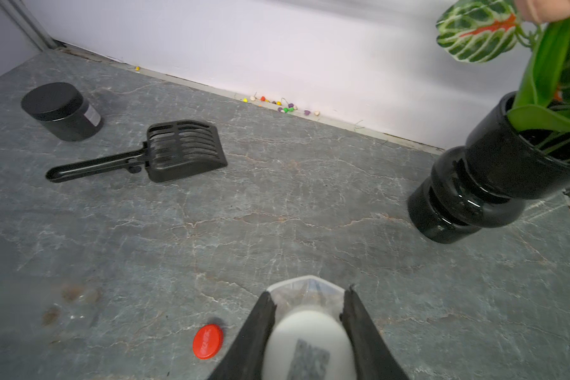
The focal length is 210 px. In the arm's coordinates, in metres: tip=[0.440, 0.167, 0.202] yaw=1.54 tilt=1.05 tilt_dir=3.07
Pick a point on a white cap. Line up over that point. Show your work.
White cap: at (307, 332)
Going straight down, the gripper lands at: (295, 325)
Gap right in the picture ≈ -0.002 m
Gap up in the picture ≈ -0.009 m
Picture right, in the arm's axes = (cos(yaw), sin(yaw)) = (cos(1.54), sin(1.54)) = (0.031, 1.000)
Picture up, in the arm's axes = (-sin(yaw), cos(yaw)) = (-1.000, 0.031)
Move = gap right × picture right + gap up × picture up = -0.002 × (0.031, 1.000) + (-0.009) × (-1.000, 0.031) = (0.009, -0.002) m
Goal = tip + move = (0.440, 0.167) + (0.009, -0.002) = (0.449, 0.165) m
Distance to move = √(0.009² + (-0.002)²) = 0.009 m
Lined up before moving (within 0.02 m)? 0.009 < 0.02, so yes
